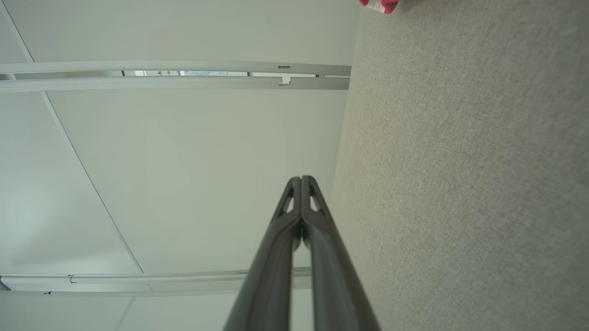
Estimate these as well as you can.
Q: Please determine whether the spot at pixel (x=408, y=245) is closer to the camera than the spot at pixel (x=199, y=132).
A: yes
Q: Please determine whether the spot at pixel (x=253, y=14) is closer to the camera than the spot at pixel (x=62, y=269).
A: yes
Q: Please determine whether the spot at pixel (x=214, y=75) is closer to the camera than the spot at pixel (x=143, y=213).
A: yes
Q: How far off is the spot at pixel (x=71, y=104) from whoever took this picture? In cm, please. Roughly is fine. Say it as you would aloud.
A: sixty-eight centimetres
